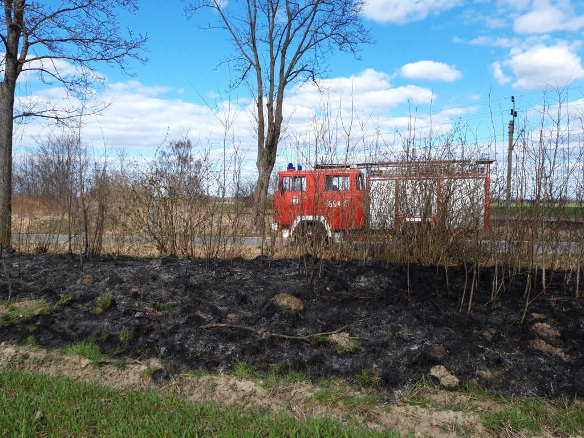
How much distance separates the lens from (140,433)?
8.32 feet

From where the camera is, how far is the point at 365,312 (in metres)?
4.32

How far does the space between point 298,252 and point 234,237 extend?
0.96 meters

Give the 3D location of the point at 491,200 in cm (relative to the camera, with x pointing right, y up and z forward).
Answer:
(239, 22, 527)

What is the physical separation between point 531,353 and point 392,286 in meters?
1.80

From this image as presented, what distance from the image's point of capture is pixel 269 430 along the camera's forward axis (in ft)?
8.47

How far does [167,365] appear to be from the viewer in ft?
11.3

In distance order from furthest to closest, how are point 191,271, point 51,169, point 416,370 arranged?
point 51,169, point 191,271, point 416,370

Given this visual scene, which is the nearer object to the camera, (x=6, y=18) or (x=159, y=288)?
(x=159, y=288)

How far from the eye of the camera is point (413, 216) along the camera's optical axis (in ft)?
19.3

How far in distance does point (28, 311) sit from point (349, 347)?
3.27m

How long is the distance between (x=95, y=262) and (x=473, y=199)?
5.14 metres

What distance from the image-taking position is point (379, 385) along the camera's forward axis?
3.16 metres

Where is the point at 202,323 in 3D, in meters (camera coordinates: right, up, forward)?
(-0.85, -0.99, 4.19)

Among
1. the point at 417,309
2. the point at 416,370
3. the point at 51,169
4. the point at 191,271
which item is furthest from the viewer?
the point at 51,169

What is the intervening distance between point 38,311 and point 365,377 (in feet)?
11.1

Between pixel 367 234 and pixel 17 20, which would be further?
pixel 17 20

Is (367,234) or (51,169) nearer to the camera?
(367,234)

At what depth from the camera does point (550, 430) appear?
2695 mm

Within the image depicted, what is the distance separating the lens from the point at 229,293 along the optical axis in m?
4.88

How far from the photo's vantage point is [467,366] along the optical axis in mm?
3318

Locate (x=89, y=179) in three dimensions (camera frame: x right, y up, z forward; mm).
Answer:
(-3030, 592, 6586)

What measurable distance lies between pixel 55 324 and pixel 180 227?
9.97 feet
